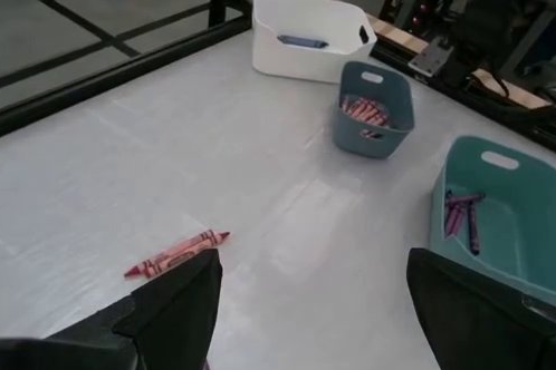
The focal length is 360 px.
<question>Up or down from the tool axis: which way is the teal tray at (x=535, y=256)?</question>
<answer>Down</answer>
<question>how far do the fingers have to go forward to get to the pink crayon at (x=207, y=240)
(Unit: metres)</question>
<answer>0.245 m</answer>
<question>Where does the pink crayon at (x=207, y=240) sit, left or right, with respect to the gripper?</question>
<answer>Left</answer>
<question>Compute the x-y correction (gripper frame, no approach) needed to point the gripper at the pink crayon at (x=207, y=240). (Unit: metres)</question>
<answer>0.088 m left; 0.109 m down</answer>
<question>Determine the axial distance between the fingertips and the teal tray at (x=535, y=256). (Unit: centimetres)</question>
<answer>28.9 cm</answer>
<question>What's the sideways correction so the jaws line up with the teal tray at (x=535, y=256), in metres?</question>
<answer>0.295 m right</answer>
